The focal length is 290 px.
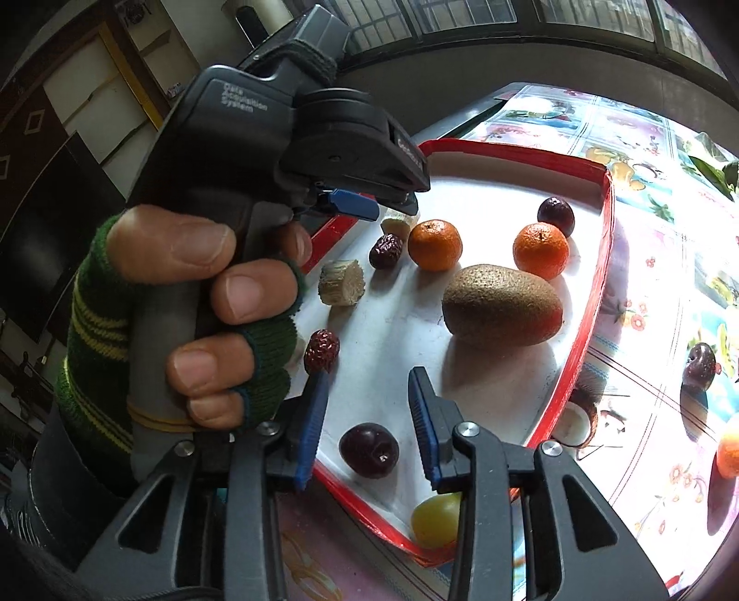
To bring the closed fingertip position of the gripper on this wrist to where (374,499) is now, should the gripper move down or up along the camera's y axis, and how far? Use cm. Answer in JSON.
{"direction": "down", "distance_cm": 5.8}

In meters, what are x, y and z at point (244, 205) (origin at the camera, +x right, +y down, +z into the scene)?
(-0.035, -0.029, 0.073)

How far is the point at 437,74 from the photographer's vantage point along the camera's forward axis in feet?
3.448

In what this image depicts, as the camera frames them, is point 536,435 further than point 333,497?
No

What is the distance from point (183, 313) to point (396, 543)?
105 mm

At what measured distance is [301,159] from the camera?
0.227 ft

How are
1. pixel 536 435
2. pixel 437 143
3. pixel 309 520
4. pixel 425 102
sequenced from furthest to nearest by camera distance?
pixel 425 102 → pixel 437 143 → pixel 309 520 → pixel 536 435

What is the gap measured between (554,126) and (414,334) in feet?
1.195

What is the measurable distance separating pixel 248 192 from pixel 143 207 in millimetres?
30

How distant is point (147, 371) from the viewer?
6.1 centimetres

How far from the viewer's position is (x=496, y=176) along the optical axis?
0.228 m

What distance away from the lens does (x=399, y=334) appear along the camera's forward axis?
0.170 m

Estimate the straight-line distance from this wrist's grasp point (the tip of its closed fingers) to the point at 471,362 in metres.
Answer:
0.056

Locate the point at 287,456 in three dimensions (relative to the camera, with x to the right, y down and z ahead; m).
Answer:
(-0.022, 0.043, 0.070)

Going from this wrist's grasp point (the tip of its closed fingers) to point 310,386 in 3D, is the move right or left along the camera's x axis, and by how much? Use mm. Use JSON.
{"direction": "left", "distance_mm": 22}

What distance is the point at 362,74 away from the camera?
4.327 ft

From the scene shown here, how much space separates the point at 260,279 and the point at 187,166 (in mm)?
36

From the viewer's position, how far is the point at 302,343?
18.9 centimetres

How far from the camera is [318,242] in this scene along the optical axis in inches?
8.93

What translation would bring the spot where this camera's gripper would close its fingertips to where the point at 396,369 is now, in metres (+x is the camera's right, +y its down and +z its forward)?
(0.016, -0.001, 0.027)

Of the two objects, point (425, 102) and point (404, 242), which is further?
point (425, 102)

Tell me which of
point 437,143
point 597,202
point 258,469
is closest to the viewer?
point 258,469

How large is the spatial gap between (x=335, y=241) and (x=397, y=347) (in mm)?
116

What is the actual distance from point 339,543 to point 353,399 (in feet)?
0.273

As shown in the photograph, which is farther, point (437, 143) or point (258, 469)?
point (437, 143)

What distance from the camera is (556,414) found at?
0.085 m

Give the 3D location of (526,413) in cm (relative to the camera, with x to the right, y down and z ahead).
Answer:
(7.7, 5.2, 11.3)
